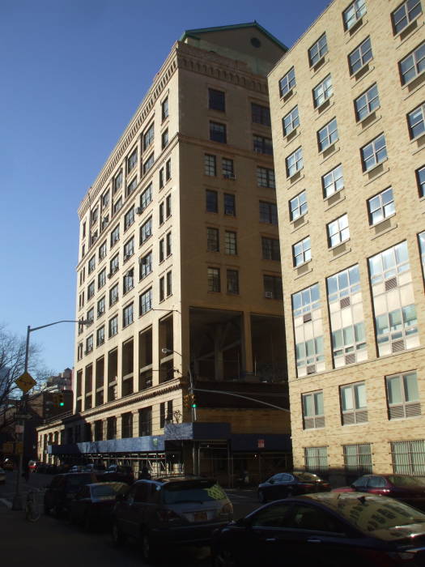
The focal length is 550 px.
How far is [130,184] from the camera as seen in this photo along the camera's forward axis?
63.9 meters

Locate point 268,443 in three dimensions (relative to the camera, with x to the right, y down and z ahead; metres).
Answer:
(4.23, 12.09, 41.66)

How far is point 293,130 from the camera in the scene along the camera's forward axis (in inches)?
1425

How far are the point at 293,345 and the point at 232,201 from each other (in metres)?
22.0

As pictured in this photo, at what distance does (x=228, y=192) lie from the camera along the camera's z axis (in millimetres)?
52031

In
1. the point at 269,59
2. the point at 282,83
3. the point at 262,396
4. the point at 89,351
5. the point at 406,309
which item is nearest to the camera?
the point at 406,309

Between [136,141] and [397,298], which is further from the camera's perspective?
[136,141]

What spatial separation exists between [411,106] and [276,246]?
26371 millimetres

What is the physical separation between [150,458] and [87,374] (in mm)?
29817

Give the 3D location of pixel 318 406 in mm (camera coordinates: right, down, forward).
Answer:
(5976, 6911, 31031)

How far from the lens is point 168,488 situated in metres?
12.0

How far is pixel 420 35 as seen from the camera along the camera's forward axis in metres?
26.7

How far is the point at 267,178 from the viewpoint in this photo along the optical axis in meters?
54.7

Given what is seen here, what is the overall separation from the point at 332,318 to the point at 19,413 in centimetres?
1710

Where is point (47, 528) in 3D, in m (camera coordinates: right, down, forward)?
(-5.26, 7.80, 17.55)

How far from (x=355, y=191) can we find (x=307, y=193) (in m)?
4.66

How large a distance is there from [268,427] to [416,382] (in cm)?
2228

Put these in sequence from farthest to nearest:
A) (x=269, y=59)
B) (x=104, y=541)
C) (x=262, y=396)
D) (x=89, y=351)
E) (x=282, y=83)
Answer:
(x=89, y=351)
(x=269, y=59)
(x=262, y=396)
(x=282, y=83)
(x=104, y=541)

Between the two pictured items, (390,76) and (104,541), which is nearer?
(104,541)

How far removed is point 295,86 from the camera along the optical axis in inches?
1442

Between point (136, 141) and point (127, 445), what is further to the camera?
point (136, 141)

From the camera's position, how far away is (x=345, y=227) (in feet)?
98.9

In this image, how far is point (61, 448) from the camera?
252 ft
